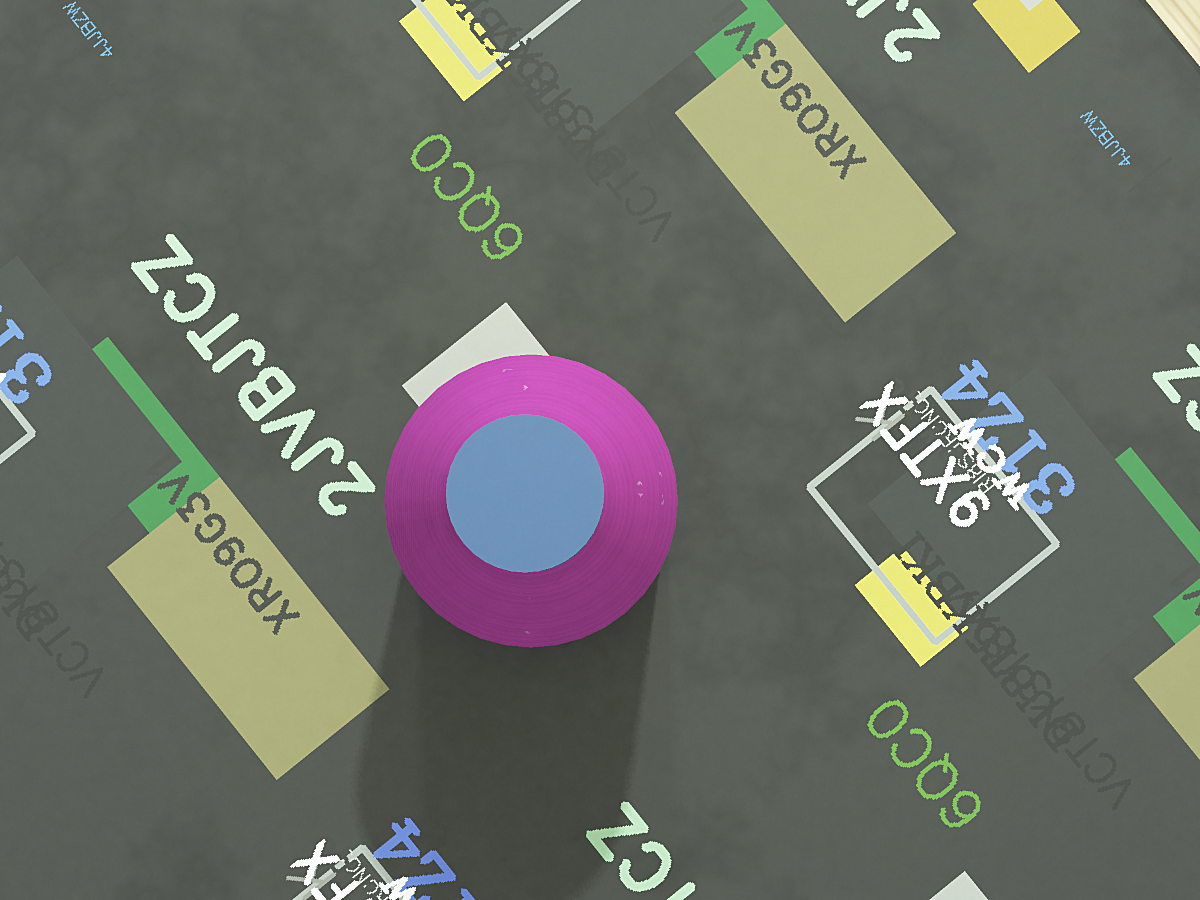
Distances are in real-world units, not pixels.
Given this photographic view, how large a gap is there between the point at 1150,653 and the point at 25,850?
0.277m

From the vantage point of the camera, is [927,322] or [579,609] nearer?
[579,609]

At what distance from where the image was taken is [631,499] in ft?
1.905

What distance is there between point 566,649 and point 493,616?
0.392ft

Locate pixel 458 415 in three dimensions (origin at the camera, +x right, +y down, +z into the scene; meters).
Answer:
(-0.028, -0.007, 0.584)

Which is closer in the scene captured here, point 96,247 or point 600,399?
point 600,399

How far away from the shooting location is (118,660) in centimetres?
70.5

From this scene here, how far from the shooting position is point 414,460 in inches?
23.18

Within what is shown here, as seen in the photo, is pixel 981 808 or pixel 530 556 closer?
pixel 530 556

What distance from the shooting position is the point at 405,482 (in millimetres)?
590

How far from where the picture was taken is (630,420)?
1.940ft

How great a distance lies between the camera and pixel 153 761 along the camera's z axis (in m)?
0.704

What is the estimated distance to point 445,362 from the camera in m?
0.709

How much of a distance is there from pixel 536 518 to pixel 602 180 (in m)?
0.179

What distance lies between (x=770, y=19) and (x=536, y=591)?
19.8 centimetres

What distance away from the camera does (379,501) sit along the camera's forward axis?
0.707 metres

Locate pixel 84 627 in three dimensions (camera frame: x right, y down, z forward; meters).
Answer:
(-0.125, 0.043, 0.706)
